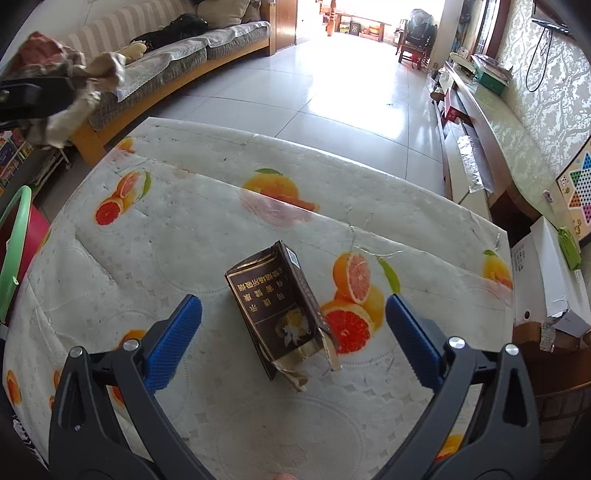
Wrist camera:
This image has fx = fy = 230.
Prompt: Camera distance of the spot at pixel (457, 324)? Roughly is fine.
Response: Around 14 cm.

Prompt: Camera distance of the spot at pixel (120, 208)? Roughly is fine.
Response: Around 18 cm.

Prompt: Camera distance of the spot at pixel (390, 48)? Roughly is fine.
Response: Around 261 cm.

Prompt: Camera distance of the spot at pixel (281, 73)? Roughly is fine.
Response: Around 142 cm.

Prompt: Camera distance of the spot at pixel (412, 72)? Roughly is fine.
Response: Around 185 cm.

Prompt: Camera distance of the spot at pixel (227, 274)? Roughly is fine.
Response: Around 14 cm.

